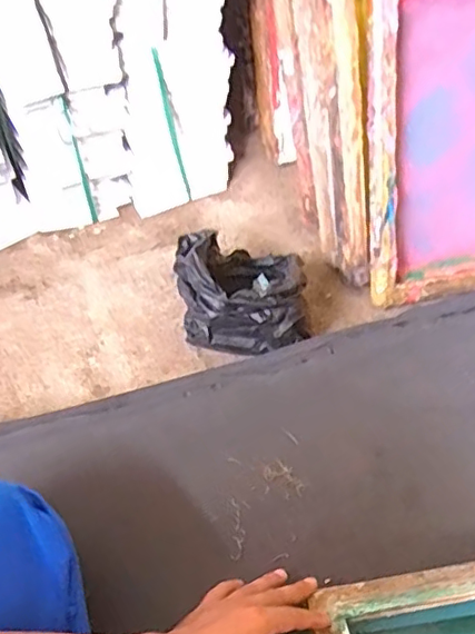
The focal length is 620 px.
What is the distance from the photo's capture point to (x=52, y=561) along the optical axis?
48.5 cm

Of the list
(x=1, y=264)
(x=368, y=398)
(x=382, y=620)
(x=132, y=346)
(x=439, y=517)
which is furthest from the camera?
(x=1, y=264)

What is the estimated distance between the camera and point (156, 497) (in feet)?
2.161

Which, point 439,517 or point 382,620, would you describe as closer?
point 382,620

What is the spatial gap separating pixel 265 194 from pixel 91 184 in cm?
27.6

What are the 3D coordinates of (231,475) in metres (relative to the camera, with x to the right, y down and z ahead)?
(-0.006, 0.180, 0.676)

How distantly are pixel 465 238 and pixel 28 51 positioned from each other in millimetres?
650

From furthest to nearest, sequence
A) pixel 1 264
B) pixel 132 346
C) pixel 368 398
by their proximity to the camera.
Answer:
pixel 1 264, pixel 132 346, pixel 368 398

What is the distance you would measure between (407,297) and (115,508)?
49.6cm

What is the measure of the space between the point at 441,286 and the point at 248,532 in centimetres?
46.0

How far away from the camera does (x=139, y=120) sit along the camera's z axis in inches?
37.04

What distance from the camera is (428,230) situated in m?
0.890

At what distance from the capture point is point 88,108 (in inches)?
34.98

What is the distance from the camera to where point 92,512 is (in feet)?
2.123

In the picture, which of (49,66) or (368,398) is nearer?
(368,398)

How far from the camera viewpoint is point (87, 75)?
0.851 m

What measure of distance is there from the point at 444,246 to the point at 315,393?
0.318 m

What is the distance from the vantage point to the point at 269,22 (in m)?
0.959

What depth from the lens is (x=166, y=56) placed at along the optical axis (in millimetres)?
884

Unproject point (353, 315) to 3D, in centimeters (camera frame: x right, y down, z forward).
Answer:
(16.1, 0.6, 89.9)

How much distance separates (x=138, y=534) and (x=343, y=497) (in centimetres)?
22.7

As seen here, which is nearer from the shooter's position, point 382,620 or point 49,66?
point 382,620

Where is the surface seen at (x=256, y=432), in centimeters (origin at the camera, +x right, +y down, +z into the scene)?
(2.1, 13.6, 70.2)
